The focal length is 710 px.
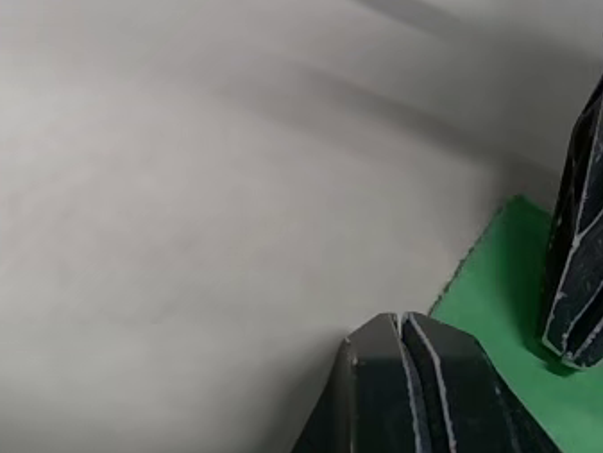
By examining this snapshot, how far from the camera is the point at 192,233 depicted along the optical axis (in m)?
0.114

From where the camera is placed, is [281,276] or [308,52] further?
[308,52]

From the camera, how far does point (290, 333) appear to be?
4.10 inches

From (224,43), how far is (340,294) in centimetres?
6.4

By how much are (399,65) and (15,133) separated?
7.7 centimetres

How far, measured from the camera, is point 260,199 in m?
0.121

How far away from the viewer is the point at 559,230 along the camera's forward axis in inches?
4.19

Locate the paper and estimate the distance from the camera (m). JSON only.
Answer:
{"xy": [589, 403], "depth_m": 0.101}

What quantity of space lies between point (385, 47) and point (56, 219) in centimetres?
8.0

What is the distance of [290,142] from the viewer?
13.1cm

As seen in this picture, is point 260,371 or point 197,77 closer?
point 260,371

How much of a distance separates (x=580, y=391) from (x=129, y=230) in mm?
74

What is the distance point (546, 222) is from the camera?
0.126m

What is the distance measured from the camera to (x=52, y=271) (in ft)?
0.349

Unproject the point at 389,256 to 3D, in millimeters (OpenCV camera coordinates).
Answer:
(15, 5, 116)

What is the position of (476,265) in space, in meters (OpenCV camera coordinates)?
(0.029, 0.007, 0.117)

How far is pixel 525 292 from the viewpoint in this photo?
11.4 centimetres

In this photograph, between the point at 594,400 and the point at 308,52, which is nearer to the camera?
the point at 594,400
